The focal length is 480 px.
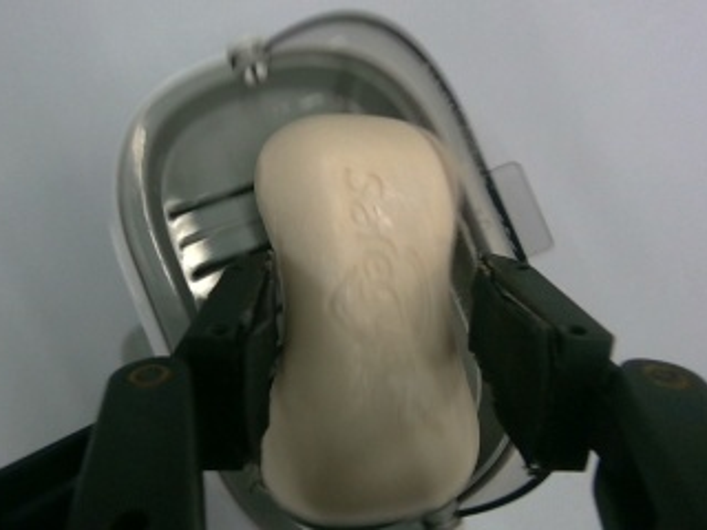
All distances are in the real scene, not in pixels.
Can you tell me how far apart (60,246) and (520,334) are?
0.474 feet

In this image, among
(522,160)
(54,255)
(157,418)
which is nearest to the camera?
(157,418)

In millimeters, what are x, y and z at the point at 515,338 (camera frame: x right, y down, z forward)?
(27, 12, 80)

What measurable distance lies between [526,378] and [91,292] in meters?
0.136

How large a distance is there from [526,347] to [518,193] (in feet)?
0.385

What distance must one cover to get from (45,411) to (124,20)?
5.27 inches

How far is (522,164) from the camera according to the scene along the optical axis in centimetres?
18.4

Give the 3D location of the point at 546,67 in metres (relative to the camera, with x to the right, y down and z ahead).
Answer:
(0.075, -0.077, 0.189)

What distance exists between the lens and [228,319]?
2.97 inches

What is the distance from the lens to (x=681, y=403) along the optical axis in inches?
2.48

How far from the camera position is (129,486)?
49 millimetres

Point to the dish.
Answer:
(144, 221)

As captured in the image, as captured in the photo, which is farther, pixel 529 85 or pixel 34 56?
pixel 529 85

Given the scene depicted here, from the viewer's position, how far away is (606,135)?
19.1cm

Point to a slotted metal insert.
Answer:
(210, 226)

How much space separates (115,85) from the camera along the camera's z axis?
0.160 m

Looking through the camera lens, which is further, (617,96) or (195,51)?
(617,96)

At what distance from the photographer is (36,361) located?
5.82 inches

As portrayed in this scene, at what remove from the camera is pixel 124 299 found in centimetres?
15.4
